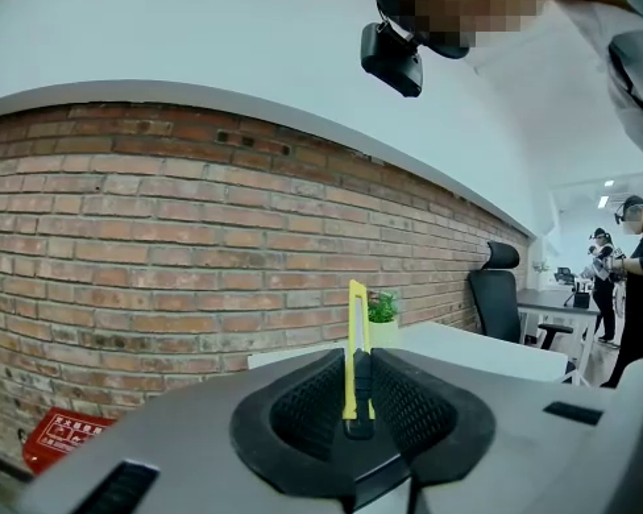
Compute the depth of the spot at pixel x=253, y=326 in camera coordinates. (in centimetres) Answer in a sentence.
The spot at pixel x=253, y=326 is at a depth of 57cm.
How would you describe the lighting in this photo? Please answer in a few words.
Bright and even indoor lighting.
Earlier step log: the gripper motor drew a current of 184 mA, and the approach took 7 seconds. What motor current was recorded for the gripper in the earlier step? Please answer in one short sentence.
The recorded gripper motor current was 184 mA.
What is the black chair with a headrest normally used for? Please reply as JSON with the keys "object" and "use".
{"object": "office chair", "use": "sitting at a desk"}
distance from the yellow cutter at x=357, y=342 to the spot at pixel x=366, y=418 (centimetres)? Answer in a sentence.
The actual distance between the yellow cutter at x=357, y=342 and the spot at pixel x=366, y=418 is close to 5cm.
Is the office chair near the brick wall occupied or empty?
The office chair is empty.
